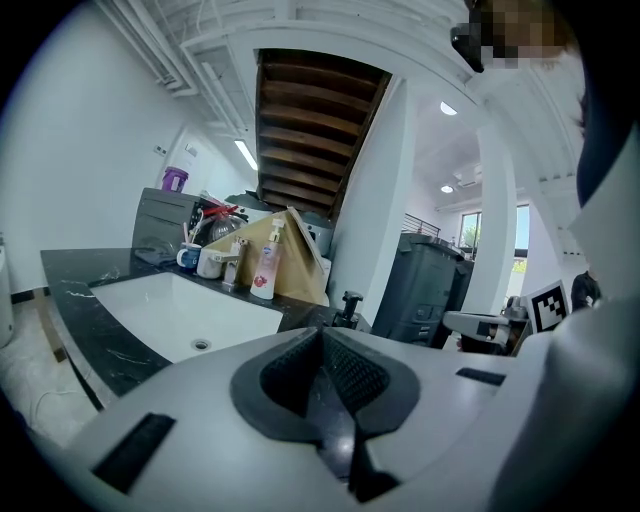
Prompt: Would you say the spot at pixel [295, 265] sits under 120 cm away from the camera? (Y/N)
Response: Y

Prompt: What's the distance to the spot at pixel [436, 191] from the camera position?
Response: ~333.6 cm

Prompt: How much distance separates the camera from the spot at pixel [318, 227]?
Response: ~153.4 cm

